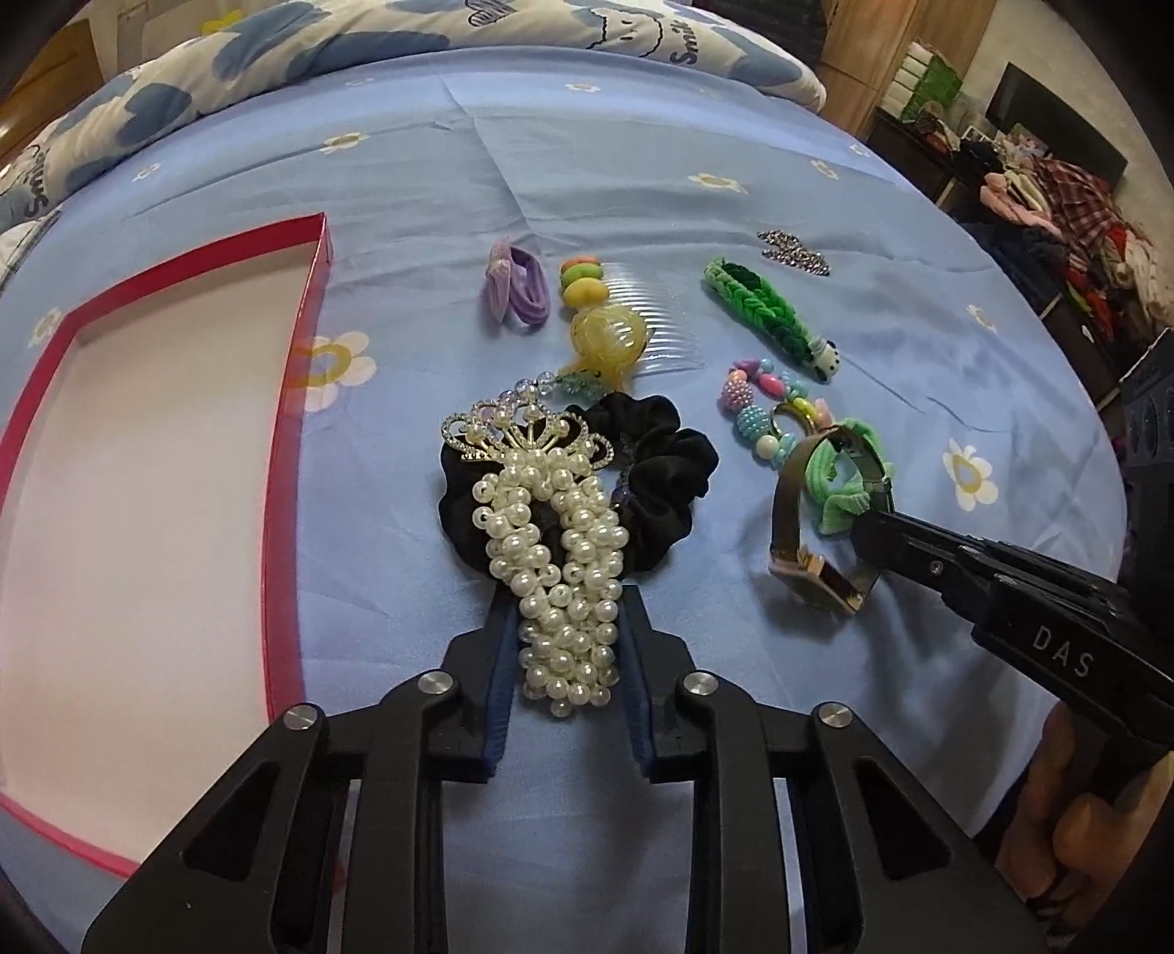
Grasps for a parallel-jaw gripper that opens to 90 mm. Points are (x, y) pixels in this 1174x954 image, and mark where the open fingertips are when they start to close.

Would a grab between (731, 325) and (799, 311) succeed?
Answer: Yes

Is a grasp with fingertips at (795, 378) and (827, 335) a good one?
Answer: Yes

